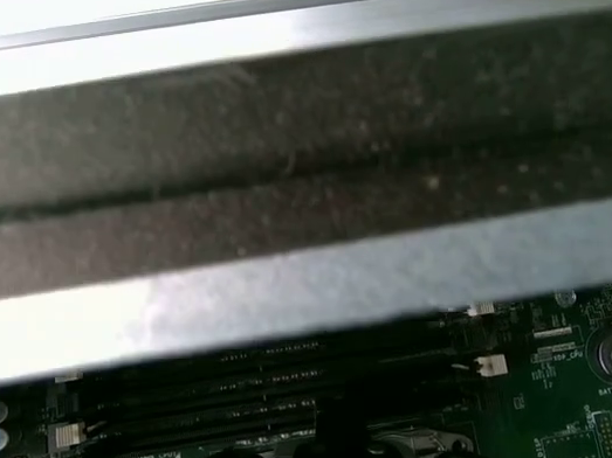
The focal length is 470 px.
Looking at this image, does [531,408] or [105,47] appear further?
[105,47]

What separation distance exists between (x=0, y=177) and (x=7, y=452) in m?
0.183

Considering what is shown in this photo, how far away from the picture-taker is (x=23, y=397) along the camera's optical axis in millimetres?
169

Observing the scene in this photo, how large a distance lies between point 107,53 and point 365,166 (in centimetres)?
22.8

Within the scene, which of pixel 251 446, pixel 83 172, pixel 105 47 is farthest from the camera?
pixel 105 47

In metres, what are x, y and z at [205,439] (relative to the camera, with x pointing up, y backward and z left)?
(-0.076, -0.166, 0.036)

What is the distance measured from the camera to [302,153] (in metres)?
0.030

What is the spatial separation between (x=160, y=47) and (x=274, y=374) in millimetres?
160

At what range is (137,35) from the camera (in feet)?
0.728

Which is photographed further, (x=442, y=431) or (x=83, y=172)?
(x=442, y=431)

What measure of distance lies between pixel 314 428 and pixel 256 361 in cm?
3.2

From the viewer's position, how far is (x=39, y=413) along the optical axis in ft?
0.551

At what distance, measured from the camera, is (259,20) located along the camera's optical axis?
22.3 cm

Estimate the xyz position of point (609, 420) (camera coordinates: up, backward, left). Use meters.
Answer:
(-0.071, -0.169, -0.113)

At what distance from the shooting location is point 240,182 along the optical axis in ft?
0.098

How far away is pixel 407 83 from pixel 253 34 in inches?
8.32

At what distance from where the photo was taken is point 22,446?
16.6cm

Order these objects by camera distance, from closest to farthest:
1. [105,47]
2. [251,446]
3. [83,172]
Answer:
[83,172]
[251,446]
[105,47]

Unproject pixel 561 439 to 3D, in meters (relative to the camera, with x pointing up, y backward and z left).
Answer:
(-0.078, -0.168, -0.094)

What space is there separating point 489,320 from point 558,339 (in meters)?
0.027

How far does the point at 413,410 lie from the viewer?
167 millimetres

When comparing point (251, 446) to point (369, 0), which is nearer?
point (251, 446)

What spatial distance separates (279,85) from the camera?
3.0cm
